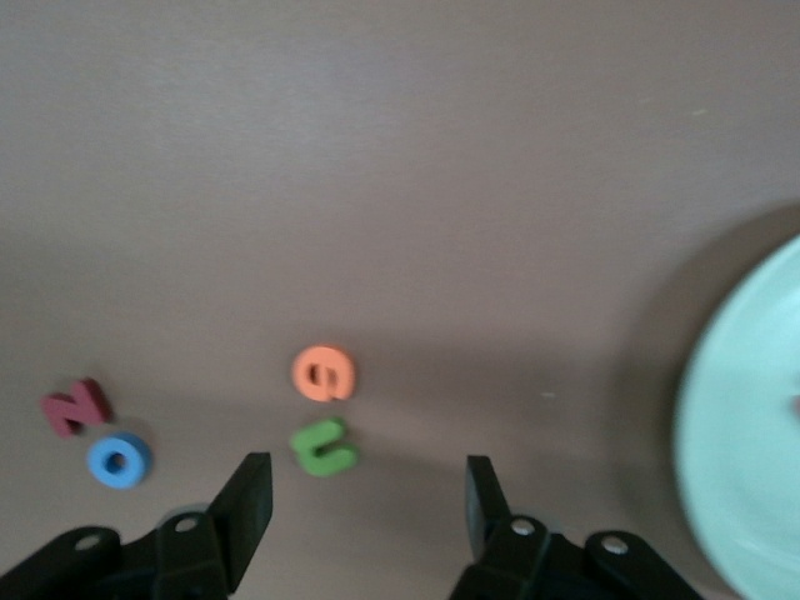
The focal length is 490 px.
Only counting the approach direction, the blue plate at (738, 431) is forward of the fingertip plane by 5 centimetres.
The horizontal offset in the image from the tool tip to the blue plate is 16 centimetres right.
